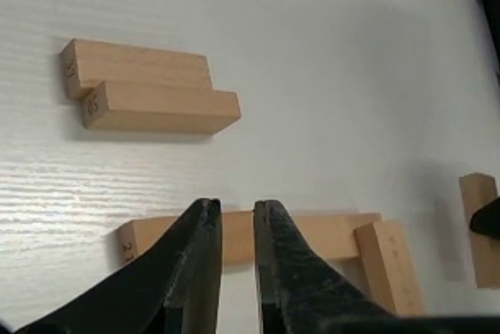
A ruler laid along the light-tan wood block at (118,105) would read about 3.0 inches.
